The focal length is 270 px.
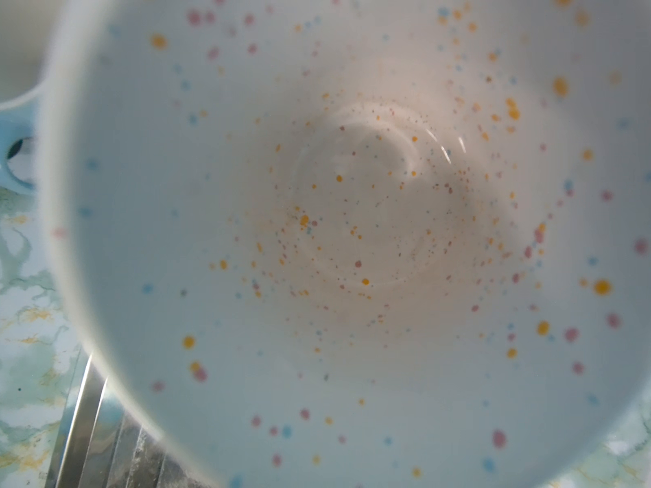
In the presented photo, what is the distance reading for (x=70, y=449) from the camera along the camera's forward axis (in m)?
0.28

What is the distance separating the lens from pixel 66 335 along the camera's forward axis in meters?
0.29

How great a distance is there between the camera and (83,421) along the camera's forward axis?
0.925 feet

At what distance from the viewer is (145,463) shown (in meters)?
0.28

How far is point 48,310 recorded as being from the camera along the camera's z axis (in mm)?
295

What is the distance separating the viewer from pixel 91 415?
0.28 m

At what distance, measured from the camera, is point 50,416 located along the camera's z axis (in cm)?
29.4

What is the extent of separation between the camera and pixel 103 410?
0.28m

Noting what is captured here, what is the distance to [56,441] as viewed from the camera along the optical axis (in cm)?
28.6
